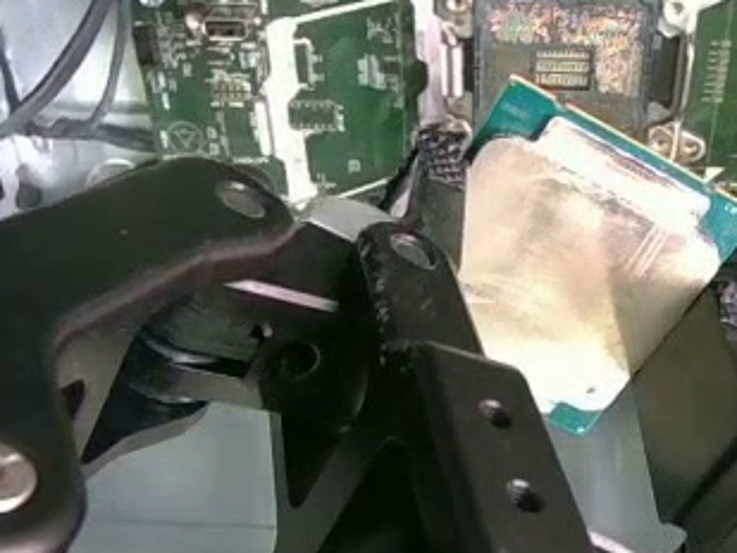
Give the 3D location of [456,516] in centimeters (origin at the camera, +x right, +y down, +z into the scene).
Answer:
(0.7, 1.9, 7.4)

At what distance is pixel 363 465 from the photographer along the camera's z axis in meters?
0.10

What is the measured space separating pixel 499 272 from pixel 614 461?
168 millimetres

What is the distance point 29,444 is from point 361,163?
28.1 cm

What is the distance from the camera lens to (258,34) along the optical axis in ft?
1.06

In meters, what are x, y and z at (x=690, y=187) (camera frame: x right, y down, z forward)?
(0.047, -0.013, 0.134)

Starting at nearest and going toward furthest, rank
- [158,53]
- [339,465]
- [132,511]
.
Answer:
[339,465] → [132,511] → [158,53]

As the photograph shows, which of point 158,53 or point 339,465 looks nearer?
point 339,465

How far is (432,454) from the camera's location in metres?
0.08

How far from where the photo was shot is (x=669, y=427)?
0.444ft

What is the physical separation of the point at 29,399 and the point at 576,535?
43 mm

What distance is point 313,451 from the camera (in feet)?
0.37

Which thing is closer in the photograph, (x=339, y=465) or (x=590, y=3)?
(x=339, y=465)

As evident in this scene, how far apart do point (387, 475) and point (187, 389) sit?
0.104 ft

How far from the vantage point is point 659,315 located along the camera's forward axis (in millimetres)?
142

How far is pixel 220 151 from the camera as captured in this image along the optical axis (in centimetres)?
35.0

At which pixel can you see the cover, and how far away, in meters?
(347, 84), 0.329 meters

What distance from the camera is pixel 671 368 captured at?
0.14 m
